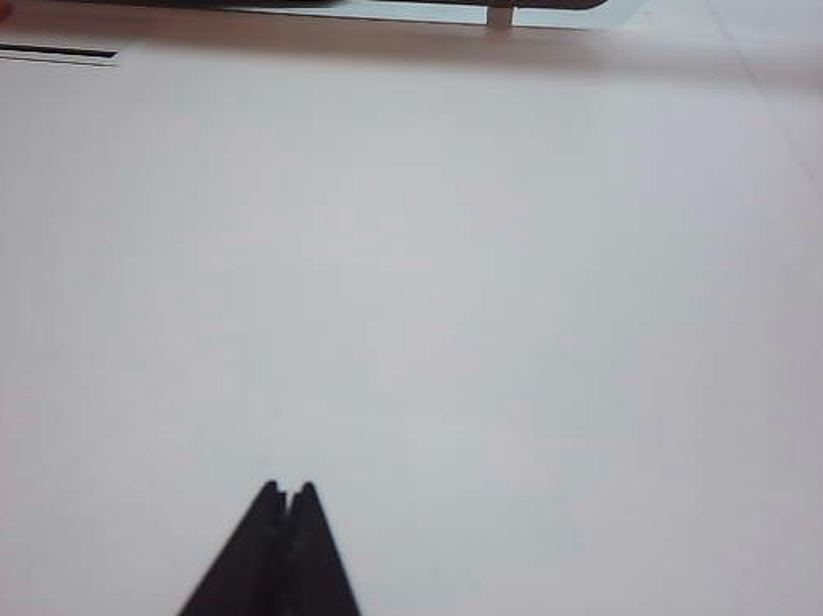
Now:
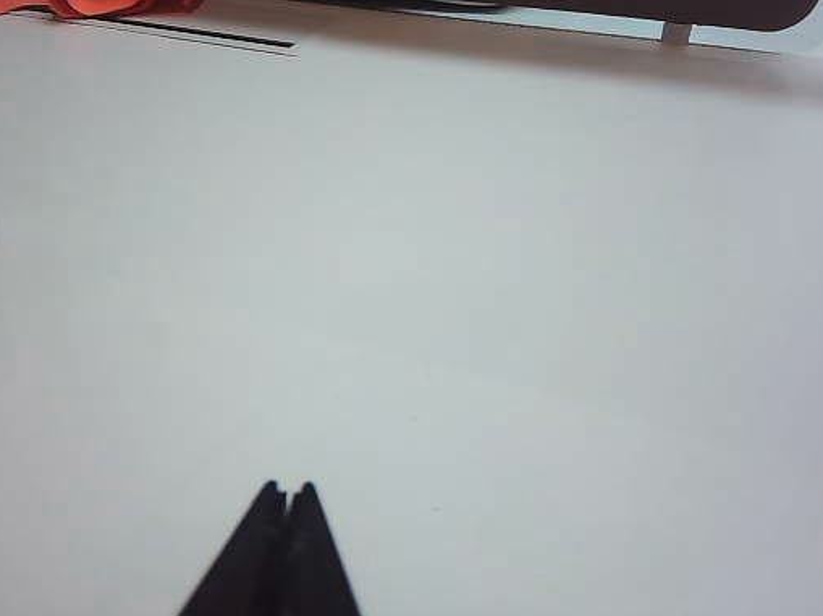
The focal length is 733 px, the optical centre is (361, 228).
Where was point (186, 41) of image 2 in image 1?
out of view
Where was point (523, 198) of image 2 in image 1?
[365, 199]
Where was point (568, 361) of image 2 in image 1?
[419, 367]
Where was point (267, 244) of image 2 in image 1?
[98, 282]
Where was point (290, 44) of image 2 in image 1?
[112, 53]
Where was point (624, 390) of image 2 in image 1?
[474, 389]
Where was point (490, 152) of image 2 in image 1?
[330, 154]
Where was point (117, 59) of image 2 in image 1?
out of view
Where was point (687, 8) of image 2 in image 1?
out of view
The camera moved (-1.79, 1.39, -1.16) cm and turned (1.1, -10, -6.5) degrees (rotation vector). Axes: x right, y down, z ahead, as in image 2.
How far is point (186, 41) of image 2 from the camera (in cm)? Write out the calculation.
Match in image 1: out of view, so can't triangulate
Estimated depth: about 68.7 cm
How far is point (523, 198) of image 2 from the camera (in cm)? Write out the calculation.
Match in image 1: (365, 199)
Lens distortion: small
Without the rotation = (365, 199) rotated by (-1.1, 10, 6.5) degrees = (497, 221)
Disparity in x = 497 - 523 = -26 px
Pixels from centre = 497 - 361 = 136 px
Depth = (focal length * move right - pixels from centre * move ahead) / disparity = (733 * (-1.79) - 136 * (-1.16)) / (-26) = (-1312.07 - (-157.76)) / (-26) = -1154.31 / (-26) = 44.4 cm
